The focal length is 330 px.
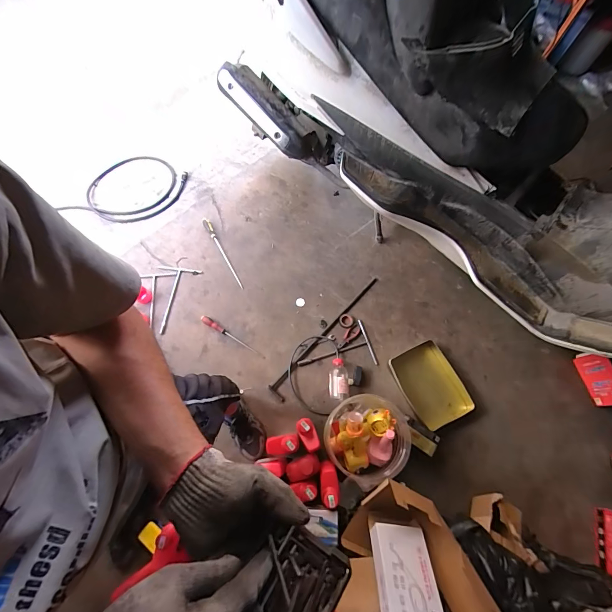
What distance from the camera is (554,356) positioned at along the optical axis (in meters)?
1.38

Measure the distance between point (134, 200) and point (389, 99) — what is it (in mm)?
1370

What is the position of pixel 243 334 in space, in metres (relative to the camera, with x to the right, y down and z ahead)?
(-0.264, 0.120, 1.381)

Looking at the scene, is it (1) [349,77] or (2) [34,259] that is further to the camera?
(1) [349,77]

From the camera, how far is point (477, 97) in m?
0.82

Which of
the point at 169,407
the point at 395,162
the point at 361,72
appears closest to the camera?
the point at 169,407

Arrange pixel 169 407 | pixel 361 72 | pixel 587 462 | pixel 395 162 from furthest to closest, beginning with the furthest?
pixel 587 462
pixel 395 162
pixel 361 72
pixel 169 407

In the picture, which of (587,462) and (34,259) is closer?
(34,259)

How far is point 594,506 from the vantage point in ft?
3.96

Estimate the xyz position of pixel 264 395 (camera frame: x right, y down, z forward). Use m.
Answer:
(-0.164, 0.355, 1.298)

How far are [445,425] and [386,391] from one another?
0.28 meters

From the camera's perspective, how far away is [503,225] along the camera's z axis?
41.17 inches

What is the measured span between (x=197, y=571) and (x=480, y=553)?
3.268 ft

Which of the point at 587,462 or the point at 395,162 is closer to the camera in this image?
the point at 395,162

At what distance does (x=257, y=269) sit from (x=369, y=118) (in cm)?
79.8

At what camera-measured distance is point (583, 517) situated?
1195mm

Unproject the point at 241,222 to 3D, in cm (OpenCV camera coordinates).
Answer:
(-30.9, -40.1, 157.7)

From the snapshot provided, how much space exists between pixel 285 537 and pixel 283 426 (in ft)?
3.24

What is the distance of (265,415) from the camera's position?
129.3cm

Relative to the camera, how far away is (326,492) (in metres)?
1.01

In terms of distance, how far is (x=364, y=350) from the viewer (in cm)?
137.9

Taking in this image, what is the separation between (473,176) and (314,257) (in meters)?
0.72

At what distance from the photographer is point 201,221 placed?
1546 millimetres
